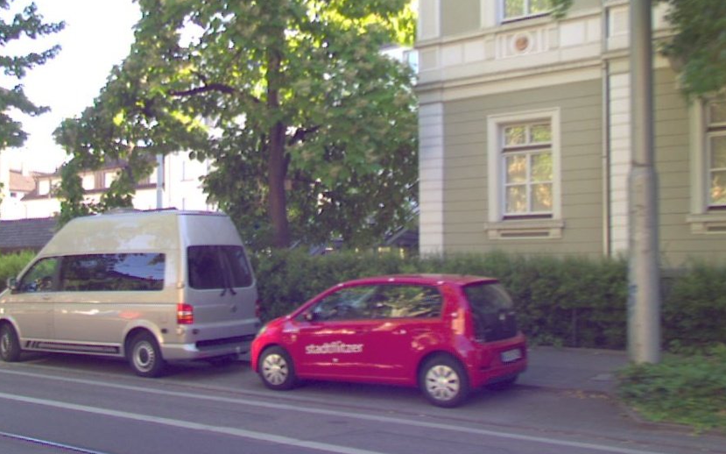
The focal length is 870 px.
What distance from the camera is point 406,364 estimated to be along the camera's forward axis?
1035 cm

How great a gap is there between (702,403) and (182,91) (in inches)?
555

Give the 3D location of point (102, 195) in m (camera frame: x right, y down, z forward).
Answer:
(-6.31, -0.76, 20.63)

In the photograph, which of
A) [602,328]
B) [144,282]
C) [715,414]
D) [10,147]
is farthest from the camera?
[10,147]

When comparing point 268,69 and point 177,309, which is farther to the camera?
point 268,69

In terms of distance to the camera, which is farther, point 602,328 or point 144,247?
point 602,328

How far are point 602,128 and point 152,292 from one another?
8439mm

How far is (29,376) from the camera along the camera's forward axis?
11943mm

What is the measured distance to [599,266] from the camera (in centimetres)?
1433

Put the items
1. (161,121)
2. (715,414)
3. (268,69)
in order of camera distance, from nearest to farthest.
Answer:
(715,414) → (268,69) → (161,121)

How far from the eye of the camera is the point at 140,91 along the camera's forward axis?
17706mm

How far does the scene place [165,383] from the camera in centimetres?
1194

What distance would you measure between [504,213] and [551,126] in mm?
1755

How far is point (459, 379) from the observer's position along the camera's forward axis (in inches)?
396

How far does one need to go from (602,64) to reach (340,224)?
34.3 feet

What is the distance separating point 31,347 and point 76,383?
300 centimetres

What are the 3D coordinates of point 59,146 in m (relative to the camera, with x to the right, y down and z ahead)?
(-7.22, -1.87, 20.09)

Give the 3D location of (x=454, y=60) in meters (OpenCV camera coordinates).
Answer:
(1.73, -3.16, 17.60)

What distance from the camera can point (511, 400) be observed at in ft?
34.3

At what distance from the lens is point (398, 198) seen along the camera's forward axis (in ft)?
72.6

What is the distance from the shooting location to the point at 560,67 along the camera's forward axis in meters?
16.4

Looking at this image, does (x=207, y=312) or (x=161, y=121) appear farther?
(x=161, y=121)

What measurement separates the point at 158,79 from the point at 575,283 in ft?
35.6
